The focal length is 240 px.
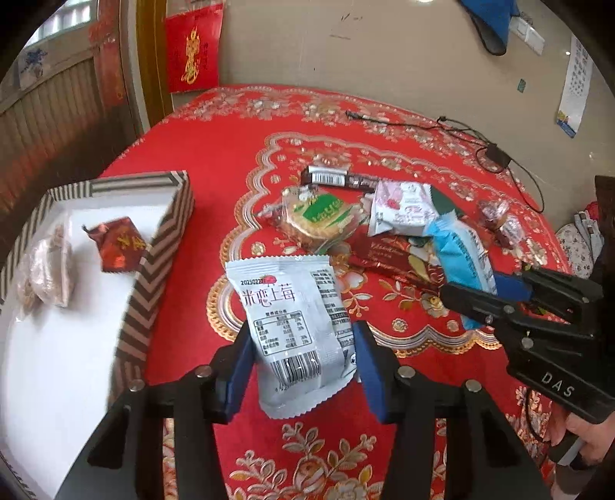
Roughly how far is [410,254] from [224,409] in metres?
0.18

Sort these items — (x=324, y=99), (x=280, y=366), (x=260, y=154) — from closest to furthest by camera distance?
(x=280, y=366) < (x=260, y=154) < (x=324, y=99)

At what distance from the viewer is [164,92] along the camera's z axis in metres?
0.44

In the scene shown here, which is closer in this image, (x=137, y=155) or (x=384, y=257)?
(x=384, y=257)

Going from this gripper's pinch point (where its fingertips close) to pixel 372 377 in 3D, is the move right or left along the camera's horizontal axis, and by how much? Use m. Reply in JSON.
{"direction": "right", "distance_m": 0.027}

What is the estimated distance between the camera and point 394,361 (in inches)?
3.25

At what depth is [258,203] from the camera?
205mm

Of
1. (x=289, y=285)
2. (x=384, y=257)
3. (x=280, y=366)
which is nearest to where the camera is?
(x=280, y=366)

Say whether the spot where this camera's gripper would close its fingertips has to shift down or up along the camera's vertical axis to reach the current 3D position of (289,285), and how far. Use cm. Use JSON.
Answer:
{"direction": "up", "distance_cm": 2.4}

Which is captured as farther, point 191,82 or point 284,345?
point 191,82

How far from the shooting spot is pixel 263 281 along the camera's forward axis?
0.382ft

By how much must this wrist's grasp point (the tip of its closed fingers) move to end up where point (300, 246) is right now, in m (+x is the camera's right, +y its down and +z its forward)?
(-0.002, -0.049, 0.049)

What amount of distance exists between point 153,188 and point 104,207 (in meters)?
0.08

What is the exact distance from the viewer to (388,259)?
17.3cm

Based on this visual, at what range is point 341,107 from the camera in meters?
0.40

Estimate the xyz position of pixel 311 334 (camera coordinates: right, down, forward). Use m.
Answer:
(0.004, 0.033, 0.109)

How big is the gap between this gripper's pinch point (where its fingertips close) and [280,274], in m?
0.03

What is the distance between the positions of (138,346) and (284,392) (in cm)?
9.1

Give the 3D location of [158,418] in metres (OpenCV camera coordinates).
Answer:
(-0.053, 0.056, 0.060)

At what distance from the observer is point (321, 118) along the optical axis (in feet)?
1.11

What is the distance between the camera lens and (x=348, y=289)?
0.17 metres

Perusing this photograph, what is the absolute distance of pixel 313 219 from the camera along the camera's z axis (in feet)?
0.55

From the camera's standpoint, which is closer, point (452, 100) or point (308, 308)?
point (308, 308)

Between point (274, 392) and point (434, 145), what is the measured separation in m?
0.47

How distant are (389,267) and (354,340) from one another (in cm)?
7.8

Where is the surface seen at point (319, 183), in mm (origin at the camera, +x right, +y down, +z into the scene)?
(16, -81, 223)

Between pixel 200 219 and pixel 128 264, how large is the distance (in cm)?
7.7
